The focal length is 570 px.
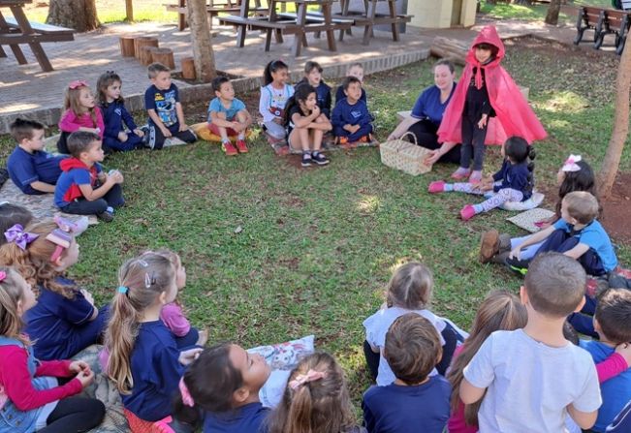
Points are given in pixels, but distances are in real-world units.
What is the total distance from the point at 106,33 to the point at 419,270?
11197 millimetres

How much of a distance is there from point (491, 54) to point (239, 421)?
14.7 feet

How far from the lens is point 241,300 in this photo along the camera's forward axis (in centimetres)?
381

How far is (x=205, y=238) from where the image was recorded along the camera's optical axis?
181 inches

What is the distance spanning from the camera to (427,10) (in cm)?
1371

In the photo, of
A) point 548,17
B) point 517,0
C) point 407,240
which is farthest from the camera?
point 517,0

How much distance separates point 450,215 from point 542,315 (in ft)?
9.96

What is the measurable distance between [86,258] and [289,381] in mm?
2836

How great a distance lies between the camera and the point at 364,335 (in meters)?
3.47

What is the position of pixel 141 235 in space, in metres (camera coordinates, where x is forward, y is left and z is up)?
(4.61, 1.41, -0.16)

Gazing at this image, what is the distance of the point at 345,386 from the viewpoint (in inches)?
80.3

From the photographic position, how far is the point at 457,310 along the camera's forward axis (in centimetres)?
373

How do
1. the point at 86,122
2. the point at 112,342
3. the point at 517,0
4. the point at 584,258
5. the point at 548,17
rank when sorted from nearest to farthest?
the point at 112,342
the point at 584,258
the point at 86,122
the point at 548,17
the point at 517,0

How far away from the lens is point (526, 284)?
6.77ft

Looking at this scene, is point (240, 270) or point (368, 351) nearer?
point (368, 351)

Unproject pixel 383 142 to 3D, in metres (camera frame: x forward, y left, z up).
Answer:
(6.48, -0.78, 0.84)

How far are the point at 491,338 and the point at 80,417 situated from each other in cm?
191

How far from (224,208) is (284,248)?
0.91 m

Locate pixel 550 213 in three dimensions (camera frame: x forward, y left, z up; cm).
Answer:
(491, -203, 3)

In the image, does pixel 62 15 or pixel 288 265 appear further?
pixel 62 15

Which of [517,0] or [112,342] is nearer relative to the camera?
[112,342]

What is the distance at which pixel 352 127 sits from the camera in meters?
6.34

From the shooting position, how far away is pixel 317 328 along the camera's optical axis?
3551 mm
